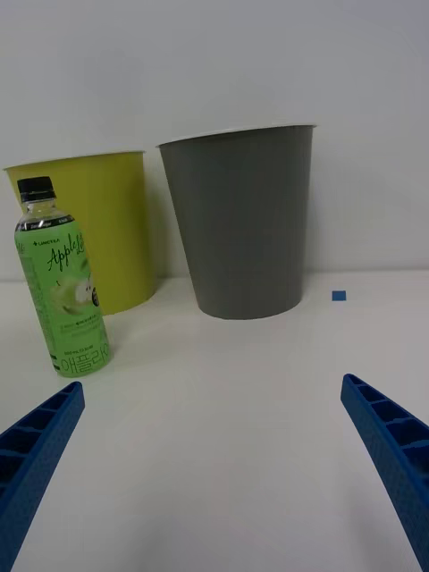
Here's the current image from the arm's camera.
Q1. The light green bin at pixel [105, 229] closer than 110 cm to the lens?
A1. yes

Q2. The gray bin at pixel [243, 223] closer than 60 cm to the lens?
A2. yes

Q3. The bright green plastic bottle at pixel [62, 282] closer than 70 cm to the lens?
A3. yes

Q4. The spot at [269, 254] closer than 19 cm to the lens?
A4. no

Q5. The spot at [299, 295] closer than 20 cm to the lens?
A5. no

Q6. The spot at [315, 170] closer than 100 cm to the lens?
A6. yes

